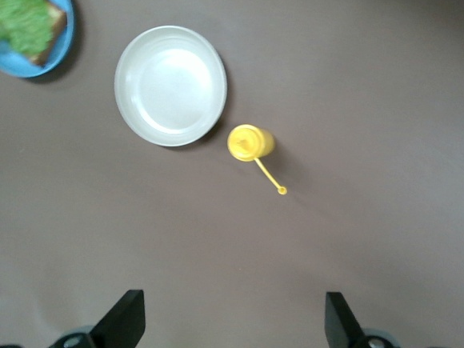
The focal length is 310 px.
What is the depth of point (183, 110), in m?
0.547
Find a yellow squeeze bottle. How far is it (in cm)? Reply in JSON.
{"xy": [250, 142], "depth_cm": 39.0}
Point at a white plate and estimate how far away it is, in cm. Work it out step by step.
Location: (170, 85)
Edge pixels: (170, 26), (170, 146)
Apparent size = 146 - 26 = 120 px
Physical size ≈ 19.9 cm
Depth = focal length * physical size / apparent size = 310 * 19.9 / 120 = 51.4 cm
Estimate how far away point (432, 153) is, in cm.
49.9
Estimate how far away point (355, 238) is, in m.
0.539
